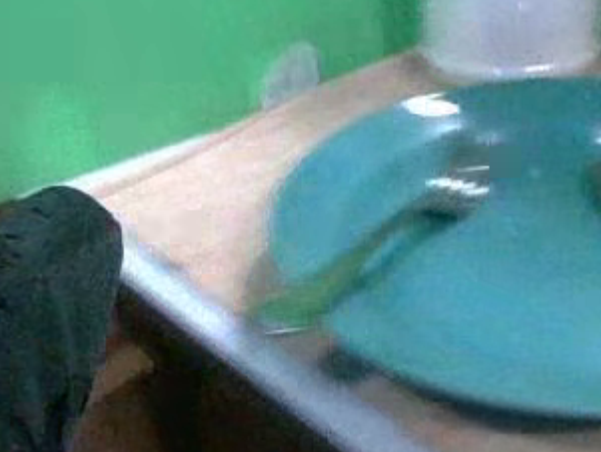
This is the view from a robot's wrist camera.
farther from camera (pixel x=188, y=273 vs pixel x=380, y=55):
Pixel x=380, y=55.
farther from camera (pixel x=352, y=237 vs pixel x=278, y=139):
Pixel x=278, y=139.
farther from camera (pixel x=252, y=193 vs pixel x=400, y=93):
Pixel x=400, y=93.
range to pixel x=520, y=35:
437 mm.
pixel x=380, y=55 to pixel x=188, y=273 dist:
228 mm.
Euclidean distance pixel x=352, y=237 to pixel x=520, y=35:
190 mm.
